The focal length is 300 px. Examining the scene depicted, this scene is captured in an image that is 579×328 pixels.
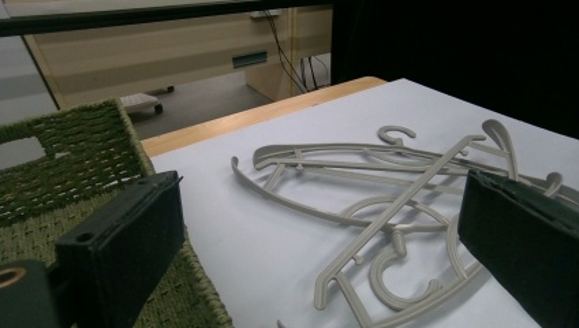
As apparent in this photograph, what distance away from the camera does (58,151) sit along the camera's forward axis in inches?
12.84

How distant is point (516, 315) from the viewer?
259mm

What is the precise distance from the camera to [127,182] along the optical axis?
0.380 m

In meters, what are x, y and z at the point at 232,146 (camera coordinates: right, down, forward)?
(-0.091, -0.027, 0.471)

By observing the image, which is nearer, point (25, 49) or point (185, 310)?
point (185, 310)

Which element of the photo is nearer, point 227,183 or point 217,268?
point 217,268

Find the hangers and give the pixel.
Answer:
[381, 205]

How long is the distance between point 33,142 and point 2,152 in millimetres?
98

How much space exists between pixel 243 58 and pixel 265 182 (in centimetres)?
139.2

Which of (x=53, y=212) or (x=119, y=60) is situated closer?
(x=53, y=212)

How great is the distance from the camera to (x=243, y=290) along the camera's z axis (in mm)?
274

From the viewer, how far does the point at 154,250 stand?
7.6 cm

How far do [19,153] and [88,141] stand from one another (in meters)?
1.175

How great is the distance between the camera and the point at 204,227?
336mm

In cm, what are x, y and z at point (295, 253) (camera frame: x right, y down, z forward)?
(0.6, 9.3, 30.8)

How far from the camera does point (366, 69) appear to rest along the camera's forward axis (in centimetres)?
148.8

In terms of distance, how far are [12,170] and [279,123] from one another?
1.187ft

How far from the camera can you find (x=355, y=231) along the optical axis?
33.4 centimetres
